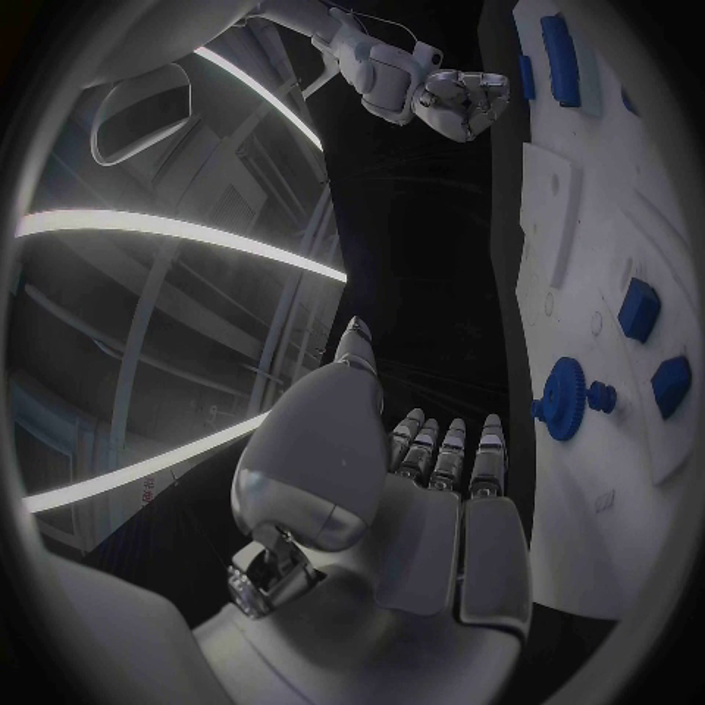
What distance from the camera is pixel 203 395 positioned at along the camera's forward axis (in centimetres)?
176.9

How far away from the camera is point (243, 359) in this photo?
6.799 ft

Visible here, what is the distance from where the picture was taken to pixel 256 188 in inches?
71.68

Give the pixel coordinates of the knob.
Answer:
(563,401)

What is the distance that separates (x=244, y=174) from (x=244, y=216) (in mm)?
404

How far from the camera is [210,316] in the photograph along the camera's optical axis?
1718mm

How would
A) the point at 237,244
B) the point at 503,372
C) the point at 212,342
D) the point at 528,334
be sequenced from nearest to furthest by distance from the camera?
the point at 528,334 → the point at 503,372 → the point at 237,244 → the point at 212,342

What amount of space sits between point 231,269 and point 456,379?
2.209m

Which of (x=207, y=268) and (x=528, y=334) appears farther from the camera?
(x=207, y=268)

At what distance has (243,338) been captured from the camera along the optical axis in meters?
2.041

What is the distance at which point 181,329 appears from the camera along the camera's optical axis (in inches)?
59.43

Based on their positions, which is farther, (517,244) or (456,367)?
(456,367)

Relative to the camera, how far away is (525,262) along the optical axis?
233mm

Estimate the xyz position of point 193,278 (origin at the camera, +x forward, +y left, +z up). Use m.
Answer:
(1.505, 1.580, 0.603)

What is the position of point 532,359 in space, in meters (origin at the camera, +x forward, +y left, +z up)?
(0.205, -0.241, -0.004)

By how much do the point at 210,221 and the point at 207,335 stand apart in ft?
3.084

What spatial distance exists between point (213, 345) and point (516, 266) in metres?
2.352

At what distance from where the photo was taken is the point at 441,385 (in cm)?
105.7
